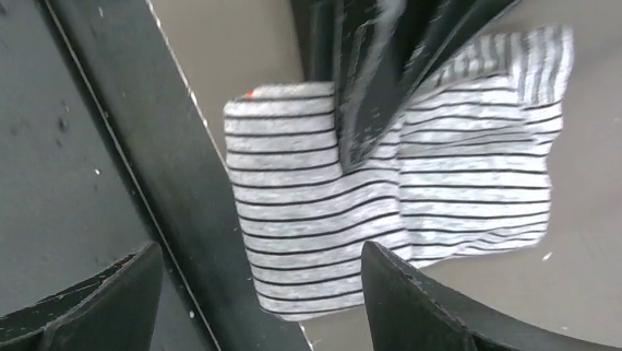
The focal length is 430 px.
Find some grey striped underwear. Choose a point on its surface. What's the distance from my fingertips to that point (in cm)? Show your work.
Where the fingertips would meet: at (262, 252), depth ≈ 14.9 cm
Grey striped underwear: at (455, 185), depth ≈ 18.8 cm
Forward = object depth − fingertip depth = 18.8 − 14.9 = 3.9 cm
Right of the fingertips ≈ 8.4 cm
Down from the fingertips ≈ -2.4 cm
Distance = √(forward² + right² + down²) = √(3.9² + 8.4² + (-2.4)²) = 9.6 cm
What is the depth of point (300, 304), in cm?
18.7
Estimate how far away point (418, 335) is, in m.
0.095
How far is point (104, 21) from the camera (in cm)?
18.3
